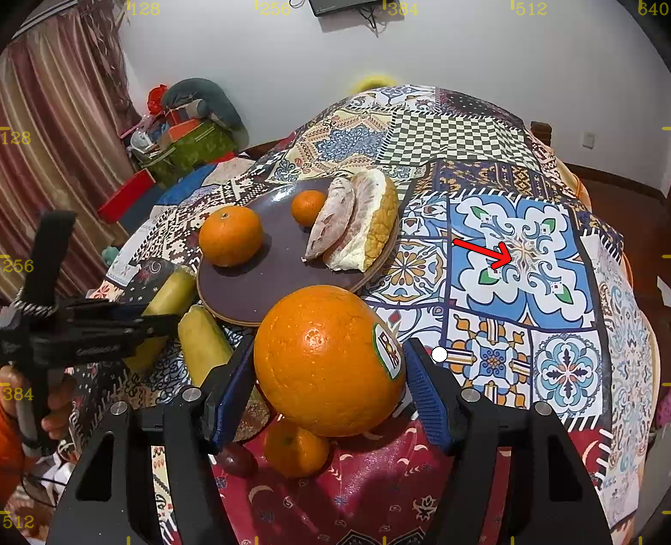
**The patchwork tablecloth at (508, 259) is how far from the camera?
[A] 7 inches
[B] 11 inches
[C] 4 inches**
[A]

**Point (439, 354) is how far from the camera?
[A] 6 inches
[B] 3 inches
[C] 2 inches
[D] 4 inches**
[A]

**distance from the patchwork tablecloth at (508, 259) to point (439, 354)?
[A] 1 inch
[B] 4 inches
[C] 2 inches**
[B]

